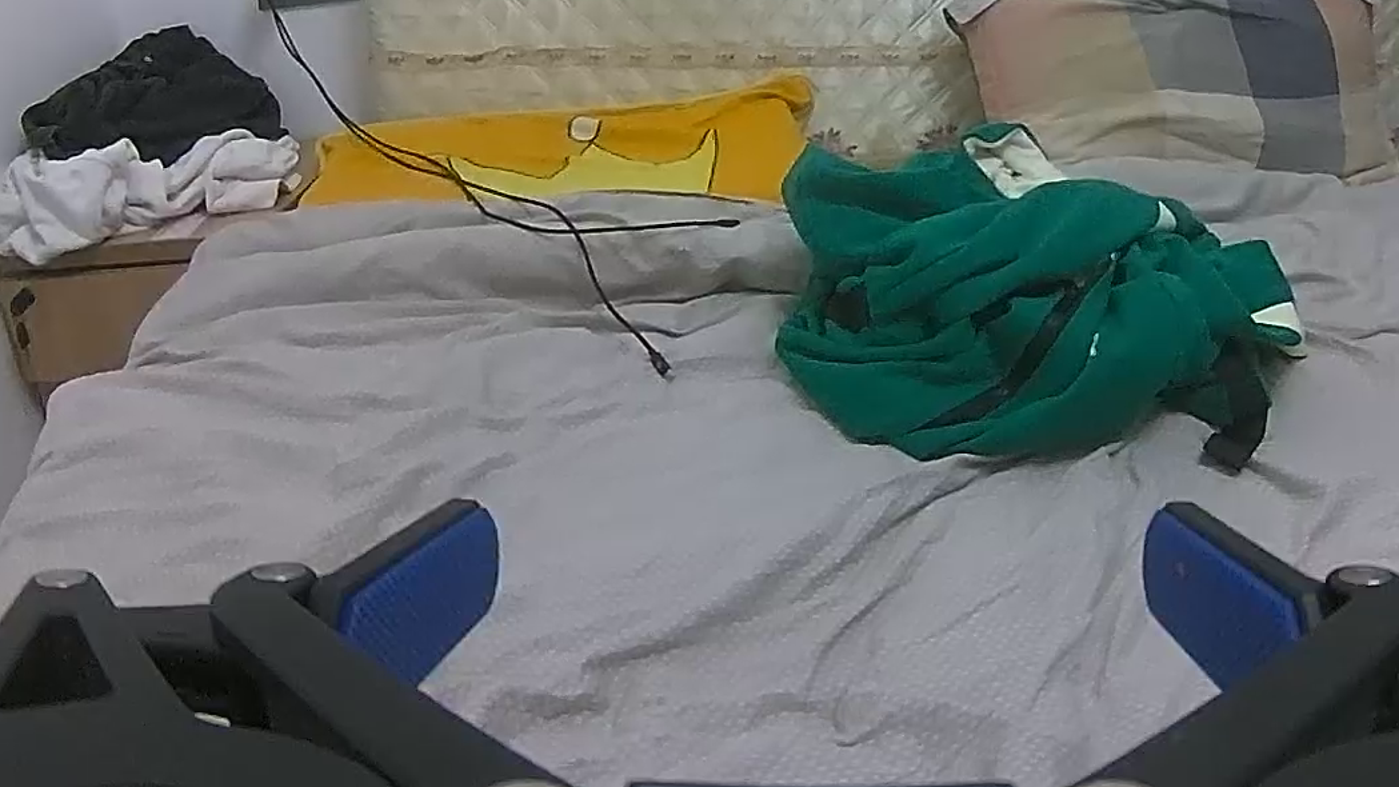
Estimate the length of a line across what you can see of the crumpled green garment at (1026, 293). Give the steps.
Actual size ≈ 41.6 cm
Endpoints: (803, 288), (1294, 301)
Apparent size = √((1294 − 803)² + (301 − 288)²) = 491 px
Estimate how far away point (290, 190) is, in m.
1.178
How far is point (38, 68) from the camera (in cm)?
110.8
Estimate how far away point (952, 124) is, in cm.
152.7
